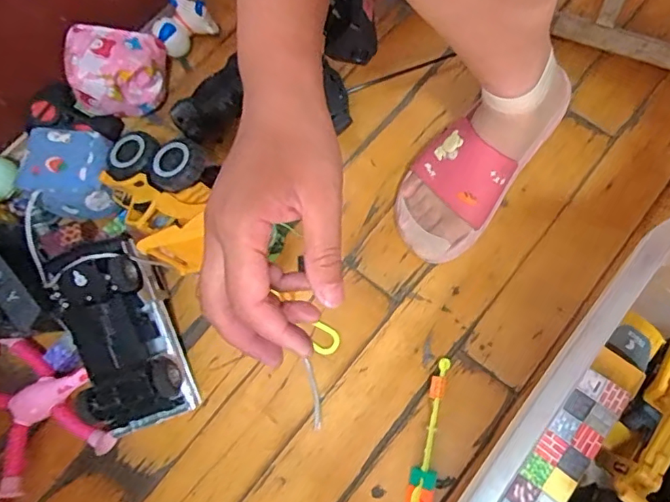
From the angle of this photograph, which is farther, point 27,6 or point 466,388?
point 27,6

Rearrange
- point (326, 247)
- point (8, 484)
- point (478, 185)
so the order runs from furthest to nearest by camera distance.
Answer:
point (8, 484), point (478, 185), point (326, 247)

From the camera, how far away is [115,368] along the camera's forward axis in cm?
51.6

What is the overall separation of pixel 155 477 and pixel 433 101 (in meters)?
0.49

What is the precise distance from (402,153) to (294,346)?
362 millimetres

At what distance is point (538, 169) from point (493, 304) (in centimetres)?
16.5

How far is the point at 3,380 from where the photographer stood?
618mm

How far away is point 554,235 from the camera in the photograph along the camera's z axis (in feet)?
1.72

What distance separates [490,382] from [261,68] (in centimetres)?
36.4

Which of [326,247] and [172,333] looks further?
[172,333]

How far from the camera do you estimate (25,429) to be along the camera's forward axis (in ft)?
1.90

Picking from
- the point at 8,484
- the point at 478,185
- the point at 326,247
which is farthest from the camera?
the point at 8,484

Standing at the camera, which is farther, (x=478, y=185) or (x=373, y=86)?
(x=373, y=86)

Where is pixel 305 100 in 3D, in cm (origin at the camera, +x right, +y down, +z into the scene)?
(-1.3, -7.9, 28.1)

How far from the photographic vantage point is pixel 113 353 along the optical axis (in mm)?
518

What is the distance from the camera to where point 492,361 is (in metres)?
0.50

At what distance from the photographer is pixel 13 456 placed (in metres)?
0.57

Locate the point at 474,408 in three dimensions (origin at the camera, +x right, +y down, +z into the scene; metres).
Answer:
(0.139, 0.156, 0.492)

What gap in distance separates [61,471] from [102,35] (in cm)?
45.7

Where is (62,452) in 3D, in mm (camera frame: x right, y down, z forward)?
(-265, 203, 581)

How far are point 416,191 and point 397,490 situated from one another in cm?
29.7

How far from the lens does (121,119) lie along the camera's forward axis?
677 mm

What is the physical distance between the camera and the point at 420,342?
1.713 ft
